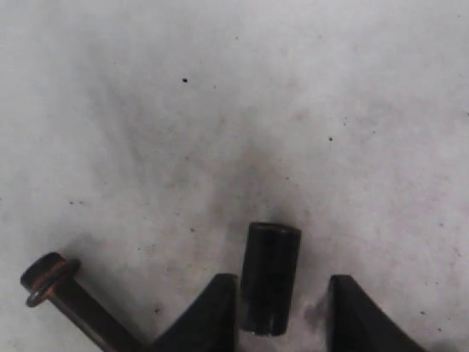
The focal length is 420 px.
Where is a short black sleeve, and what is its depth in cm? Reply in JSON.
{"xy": [269, 277], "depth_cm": 13.1}
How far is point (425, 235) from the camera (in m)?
0.144
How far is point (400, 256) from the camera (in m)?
0.144
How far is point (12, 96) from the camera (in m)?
0.157
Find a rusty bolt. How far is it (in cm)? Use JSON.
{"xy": [73, 298], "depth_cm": 14.1}
